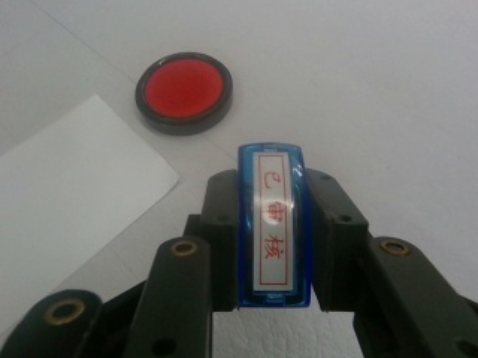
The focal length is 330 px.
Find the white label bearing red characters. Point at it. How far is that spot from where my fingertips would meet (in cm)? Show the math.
Where the fingertips would meet: pixel (265, 197), depth ≈ 11.2 cm
White label bearing red characters: pixel (275, 233), depth ≈ 8.9 cm
Ahead = object depth − fingertip depth = 8.9 − 11.2 = -2.3 cm
Right of the fingertips ≈ 0.1 cm
Down from the fingertips ≈ 0.9 cm
Straight-line distance = √(ahead² + right² + down²) = √((-2.3)² + 0.1² + 0.9²) = 2.5 cm
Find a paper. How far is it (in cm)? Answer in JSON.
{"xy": [36, 224], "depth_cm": 20.0}
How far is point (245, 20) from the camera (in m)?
0.279
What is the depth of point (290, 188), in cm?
9.3
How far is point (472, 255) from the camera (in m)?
0.176
